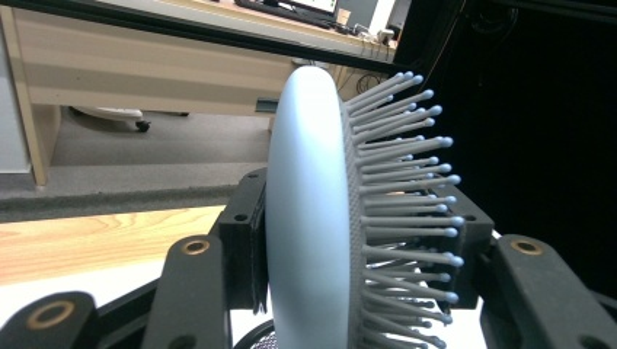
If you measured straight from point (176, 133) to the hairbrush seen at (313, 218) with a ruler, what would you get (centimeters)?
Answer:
The Euclidean distance from point (176, 133) to the hairbrush seen at (313, 218) measures 187.0cm.
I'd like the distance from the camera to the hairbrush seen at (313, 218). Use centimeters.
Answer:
The distance between the lens and the hairbrush seen at (313, 218) is 7.1cm.
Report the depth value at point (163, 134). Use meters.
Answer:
From the lens, point (163, 134) is about 1.721m away.
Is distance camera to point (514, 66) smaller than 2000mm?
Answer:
yes
